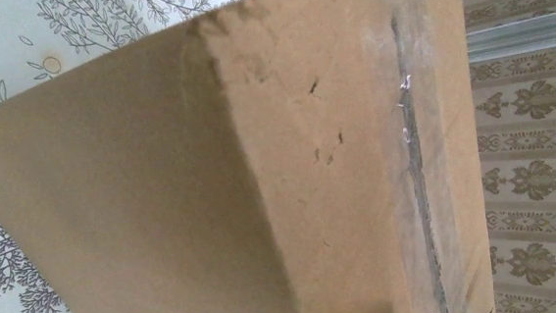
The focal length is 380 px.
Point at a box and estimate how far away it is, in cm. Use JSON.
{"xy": [252, 210], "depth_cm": 6.2}
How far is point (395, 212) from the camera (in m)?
0.10
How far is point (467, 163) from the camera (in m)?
0.15
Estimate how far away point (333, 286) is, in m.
0.08
